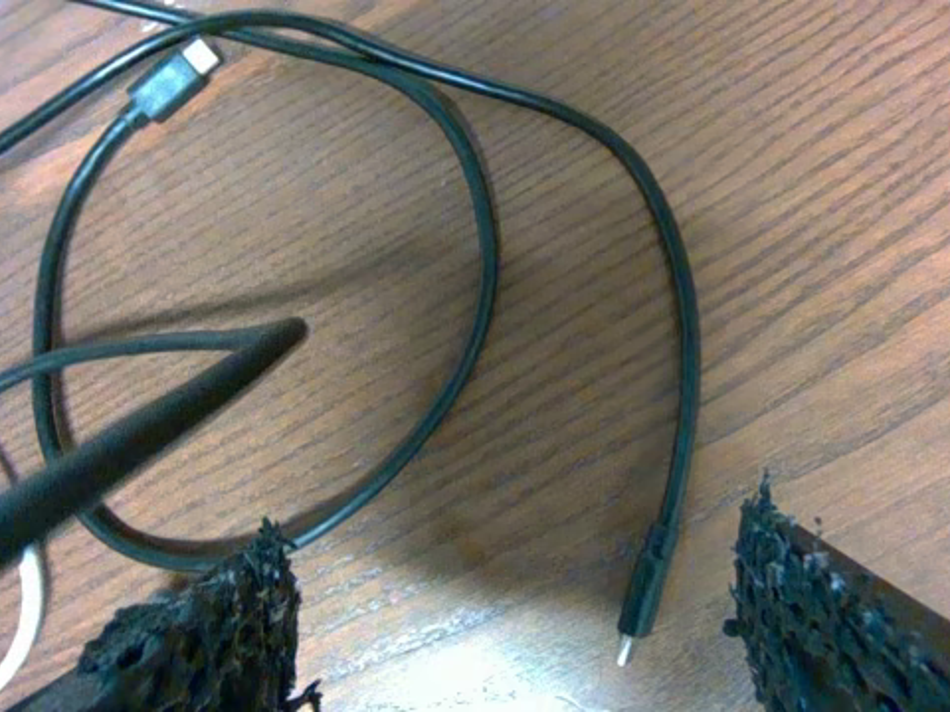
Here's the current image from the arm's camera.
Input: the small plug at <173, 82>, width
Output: 14 mm
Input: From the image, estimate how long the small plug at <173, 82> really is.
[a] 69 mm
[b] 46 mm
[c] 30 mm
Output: c
